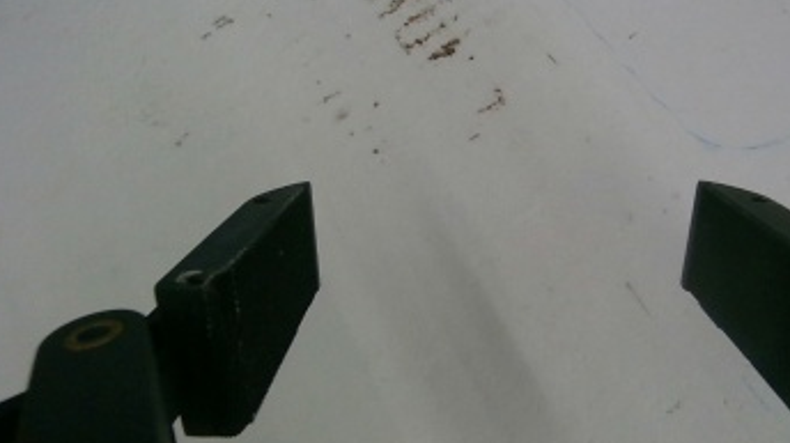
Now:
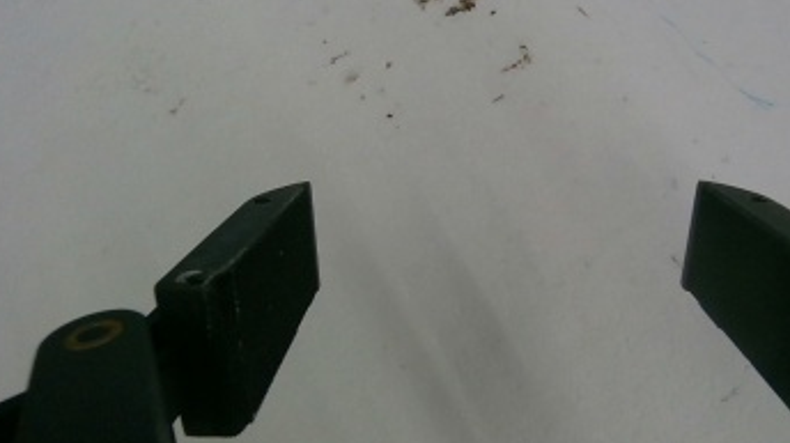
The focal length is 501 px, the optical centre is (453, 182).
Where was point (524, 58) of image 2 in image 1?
[499, 100]
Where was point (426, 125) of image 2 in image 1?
[408, 160]
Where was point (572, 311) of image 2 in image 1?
[537, 331]
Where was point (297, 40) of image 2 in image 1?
[293, 79]
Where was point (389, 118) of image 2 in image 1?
[375, 153]
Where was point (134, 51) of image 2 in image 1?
[143, 87]
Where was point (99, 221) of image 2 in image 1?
[108, 244]
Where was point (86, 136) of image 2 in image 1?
[97, 165]
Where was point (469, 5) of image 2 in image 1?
[450, 51]
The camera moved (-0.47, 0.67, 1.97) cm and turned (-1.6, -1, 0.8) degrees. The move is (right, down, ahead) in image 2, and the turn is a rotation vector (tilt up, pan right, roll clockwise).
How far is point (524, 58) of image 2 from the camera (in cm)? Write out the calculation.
Same point in image 1: (499, 100)
Lens distortion: small
With the camera's turn undone = (499, 100) rotated by (1.6, 1, -0.8) degrees = (507, 85)
Shift in y = 85 - 58 = 27 px
Pixels from centre = 85 - 182 = -97 px
Depth = (focal length * move down - pixels from centre * move ahead) / shift = (501 * 0.67 - (-97) * 1.97) / 27 = (335.67 - (-191.09)) / 27 = 526.76 / 27 = 19.5 cm
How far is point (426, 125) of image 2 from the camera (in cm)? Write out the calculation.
Same point in image 1: (408, 160)
Lens distortion: small
With the camera's turn undone = (408, 160) rotated by (1.6, 1, -0.8) degrees = (416, 147)
Shift in y = 147 - 125 = 22 px
Pixels from centre = 147 - 182 = -35 px
Depth = (focal length * move down - pixels from centre * move ahead) / shift = (501 * 0.67 - (-35) * 1.97) / 22 = (335.67 - (-68.95)) / 22 = 404.62 / 22 = 18.4 cm
